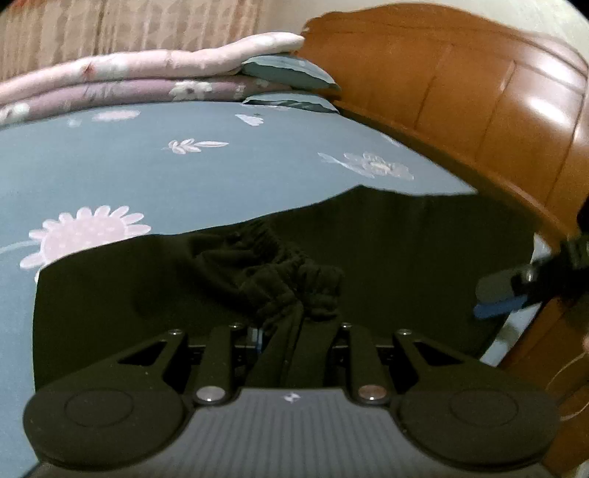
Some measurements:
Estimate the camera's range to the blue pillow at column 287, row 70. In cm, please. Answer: About 91.3 centimeters
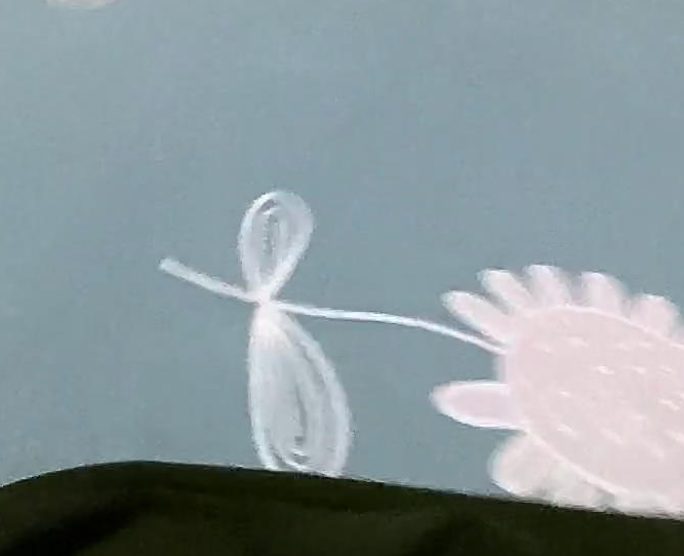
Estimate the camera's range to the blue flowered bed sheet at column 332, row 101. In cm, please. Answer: About 39.0 centimeters
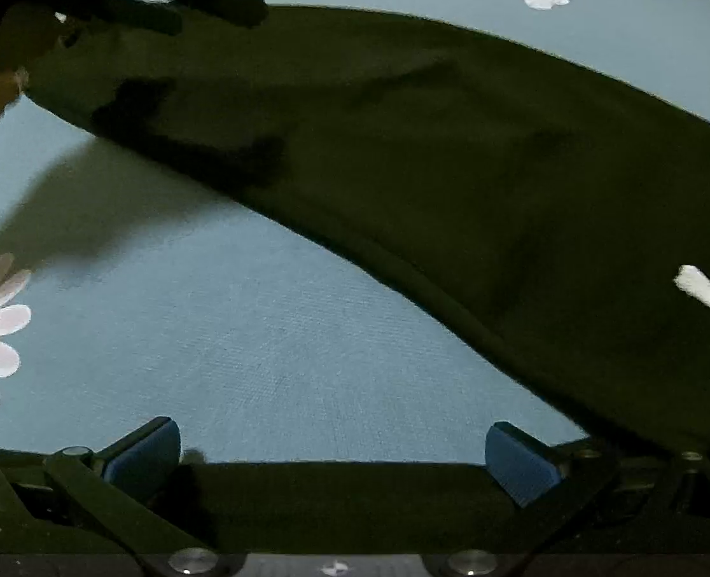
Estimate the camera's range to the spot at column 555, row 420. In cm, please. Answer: About 14.7 centimeters
